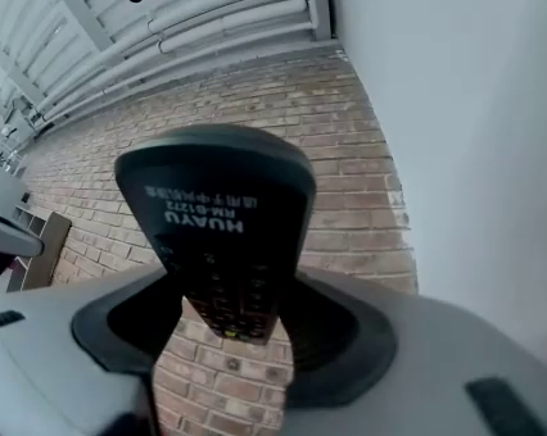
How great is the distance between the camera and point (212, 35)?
0.800 meters

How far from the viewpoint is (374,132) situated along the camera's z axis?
642mm

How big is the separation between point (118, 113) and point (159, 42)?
0.710 meters

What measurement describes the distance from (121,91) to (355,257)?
2.216 meters

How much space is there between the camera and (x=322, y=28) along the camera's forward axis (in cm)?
90.7

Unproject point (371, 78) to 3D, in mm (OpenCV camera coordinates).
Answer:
(432, -532, 639)

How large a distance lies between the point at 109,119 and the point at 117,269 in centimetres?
137.8

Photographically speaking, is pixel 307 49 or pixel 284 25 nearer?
pixel 284 25

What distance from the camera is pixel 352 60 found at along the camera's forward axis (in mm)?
789

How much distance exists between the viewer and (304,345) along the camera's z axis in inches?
3.51

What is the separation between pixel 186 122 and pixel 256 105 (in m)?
0.387

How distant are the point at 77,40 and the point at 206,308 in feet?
8.818

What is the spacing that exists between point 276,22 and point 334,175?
1058mm

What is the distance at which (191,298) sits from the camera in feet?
0.309

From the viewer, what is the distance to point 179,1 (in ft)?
2.464

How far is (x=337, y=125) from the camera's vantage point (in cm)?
68.2

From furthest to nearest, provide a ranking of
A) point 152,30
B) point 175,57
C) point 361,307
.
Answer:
point 175,57
point 152,30
point 361,307

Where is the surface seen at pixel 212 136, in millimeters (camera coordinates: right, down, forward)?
(-14, -19, 41)

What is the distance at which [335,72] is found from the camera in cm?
80.5

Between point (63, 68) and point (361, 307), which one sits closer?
point (361, 307)

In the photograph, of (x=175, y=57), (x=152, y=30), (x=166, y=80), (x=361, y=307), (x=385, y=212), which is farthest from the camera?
(x=166, y=80)

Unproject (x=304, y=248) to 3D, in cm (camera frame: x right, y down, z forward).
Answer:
(8.7, 8.4, 55.3)

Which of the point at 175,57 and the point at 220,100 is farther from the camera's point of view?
the point at 175,57
